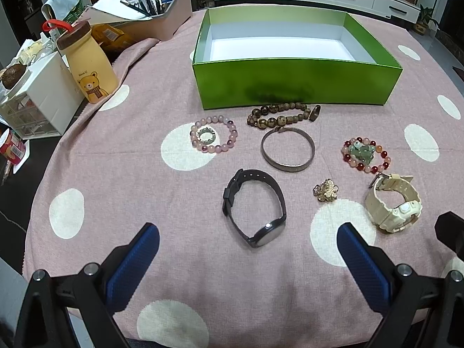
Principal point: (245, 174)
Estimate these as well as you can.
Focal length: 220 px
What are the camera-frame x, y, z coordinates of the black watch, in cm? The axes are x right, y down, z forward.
(0.7, 4.6, 20.9)
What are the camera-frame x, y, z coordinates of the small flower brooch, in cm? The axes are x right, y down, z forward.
(7.9, 2.8, 20.3)
